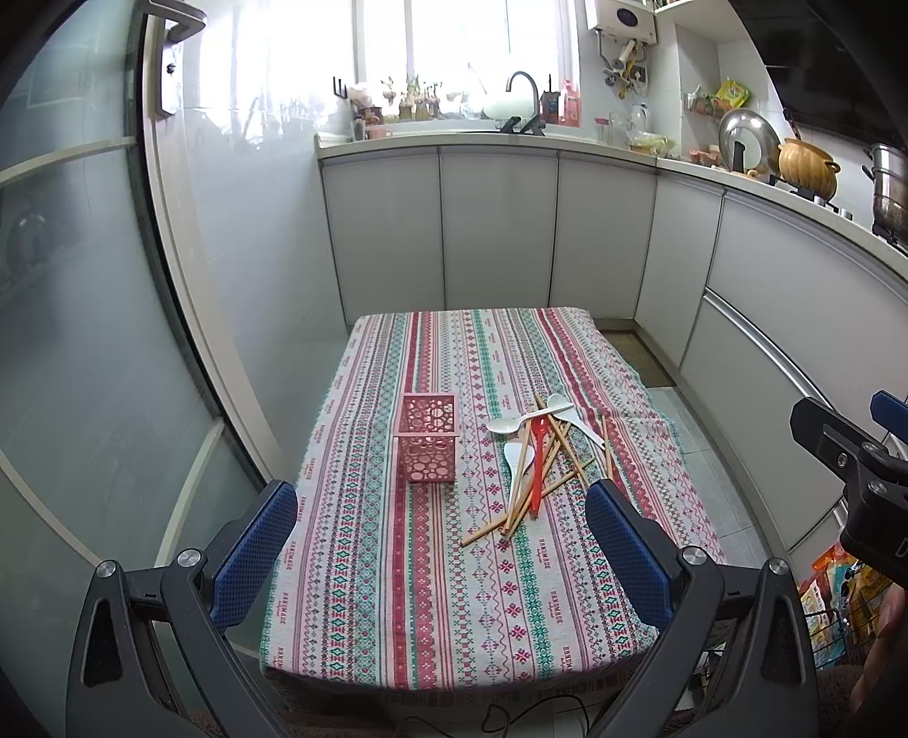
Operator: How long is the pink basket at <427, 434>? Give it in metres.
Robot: About 0.123 m.
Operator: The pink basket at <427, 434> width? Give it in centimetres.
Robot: About 7.3 cm.
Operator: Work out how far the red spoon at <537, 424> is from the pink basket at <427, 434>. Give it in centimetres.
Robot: About 21.9 cm.
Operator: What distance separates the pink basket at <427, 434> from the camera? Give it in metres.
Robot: About 0.408 m.
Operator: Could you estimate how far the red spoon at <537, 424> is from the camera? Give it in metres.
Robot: About 0.545 m.
